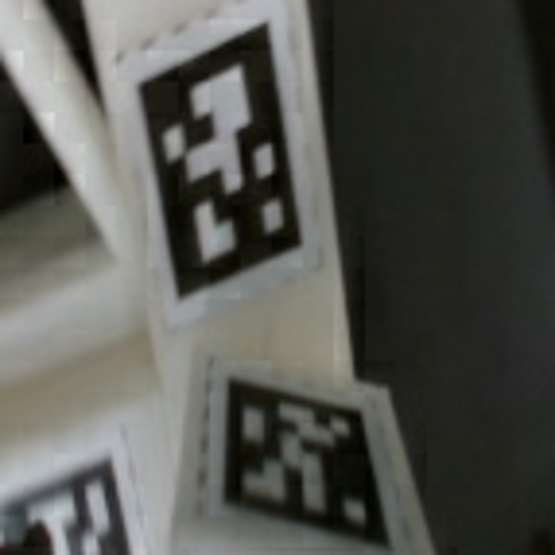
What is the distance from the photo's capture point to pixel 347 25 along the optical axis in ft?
0.62

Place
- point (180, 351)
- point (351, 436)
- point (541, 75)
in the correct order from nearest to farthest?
1. point (351, 436)
2. point (180, 351)
3. point (541, 75)

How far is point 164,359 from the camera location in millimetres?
99

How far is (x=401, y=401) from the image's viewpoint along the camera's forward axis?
0.706 ft

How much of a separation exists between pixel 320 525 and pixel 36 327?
60mm

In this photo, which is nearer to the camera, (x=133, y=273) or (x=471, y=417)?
(x=133, y=273)

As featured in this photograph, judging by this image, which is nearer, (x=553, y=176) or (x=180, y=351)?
(x=180, y=351)

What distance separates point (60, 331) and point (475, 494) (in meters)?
0.17

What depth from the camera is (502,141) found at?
7.89 inches

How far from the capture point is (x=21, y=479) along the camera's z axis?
0.331 ft

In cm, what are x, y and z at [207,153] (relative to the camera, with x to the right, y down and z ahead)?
(-1.1, -1.1, 9.3)

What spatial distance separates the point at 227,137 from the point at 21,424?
0.04m

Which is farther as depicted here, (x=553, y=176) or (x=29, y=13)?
(x=553, y=176)

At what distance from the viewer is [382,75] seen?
0.634ft

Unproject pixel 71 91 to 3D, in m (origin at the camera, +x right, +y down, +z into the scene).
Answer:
(-0.032, -0.016, 0.095)

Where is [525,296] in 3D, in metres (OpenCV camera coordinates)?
(0.083, 0.004, 0.211)

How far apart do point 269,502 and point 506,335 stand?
166 mm

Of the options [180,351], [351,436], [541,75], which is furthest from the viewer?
[541,75]

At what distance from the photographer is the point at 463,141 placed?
19.9 cm

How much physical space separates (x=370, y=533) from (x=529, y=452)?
0.18m

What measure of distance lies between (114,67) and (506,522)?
0.19 metres

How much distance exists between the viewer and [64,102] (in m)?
0.09

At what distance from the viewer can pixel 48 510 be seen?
0.336 ft
